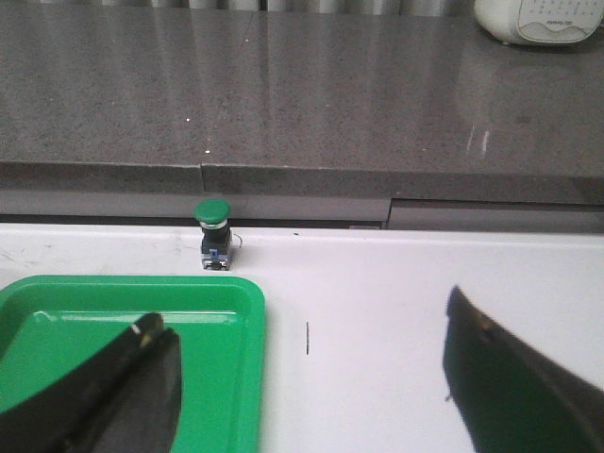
Gripper needs to go left or right to reach the green tray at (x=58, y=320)?
=> Left.
How far ahead of the fingertips is the green tray, measured along the gripper's pointing direction, in cm? Round it.
=> About 30 cm.
